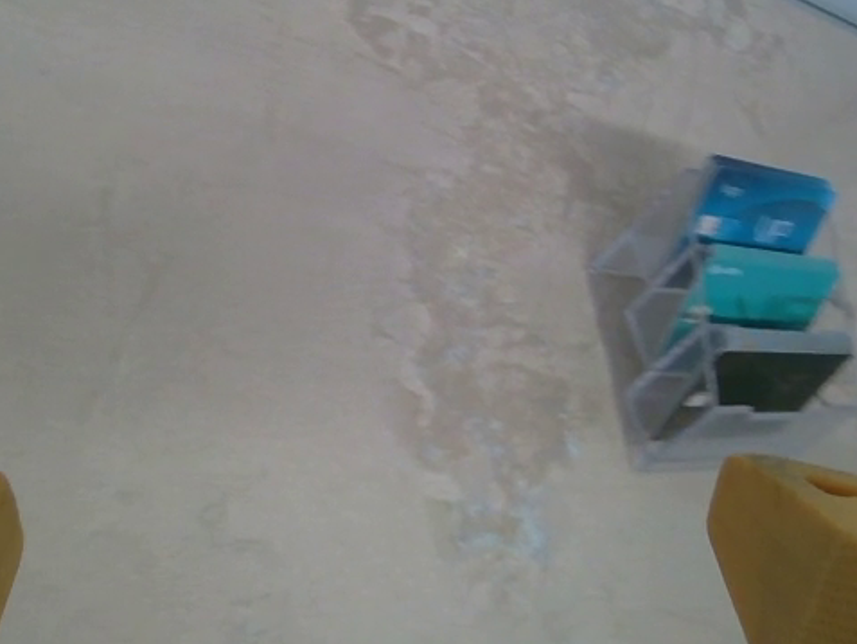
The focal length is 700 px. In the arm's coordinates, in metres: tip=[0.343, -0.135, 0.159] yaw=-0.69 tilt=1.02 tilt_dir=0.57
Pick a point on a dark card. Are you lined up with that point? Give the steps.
Dark card: at (773, 375)
Going straight down, the gripper lands at: (142, 556)
Offset right in the image: about 0.247 m
Offset up in the image: about 0.076 m
Image right, in the arm's axes = (cos(yaw), sin(yaw)) = (cos(-0.69), sin(-0.69)) = (0.771, -0.637)
Image up, in the arm's axes = (-sin(yaw), cos(yaw)) = (0.637, 0.771)
Move = offset right * image right + offset up * image up = 0.247 * (0.771, -0.637) + 0.076 * (0.637, 0.771) = (0.239, -0.099) m
Goal = tip + move = (0.343, -0.135) + (0.239, -0.099) = (0.582, -0.234) m
Distance to move = sqrt(0.239^2 + (-0.099)^2) = 0.259 m
Lined up (within 0.02 m)? 0.259 >= 0.02, so no
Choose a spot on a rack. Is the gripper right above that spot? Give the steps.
Rack: at (647, 330)
Going straight down, the gripper lands at: (142, 556)
Offset right in the image: about 0.201 m
Offset up in the image: about 0.096 m
Image right, in the arm's axes = (cos(yaw), sin(yaw)) = (cos(-0.69), sin(-0.69)) = (0.771, -0.637)
Image up, in the arm's axes = (-sin(yaw), cos(yaw)) = (0.637, 0.771)
Move = offset right * image right + offset up * image up = 0.201 * (0.771, -0.637) + 0.096 * (0.637, 0.771) = (0.216, -0.054) m
Goal = tip + move = (0.343, -0.135) + (0.216, -0.054) = (0.559, -0.189) m
Distance to move = sqrt(0.216^2 + (-0.054)^2) = 0.223 m
Lined up (within 0.02 m)? 0.223 >= 0.02, so no
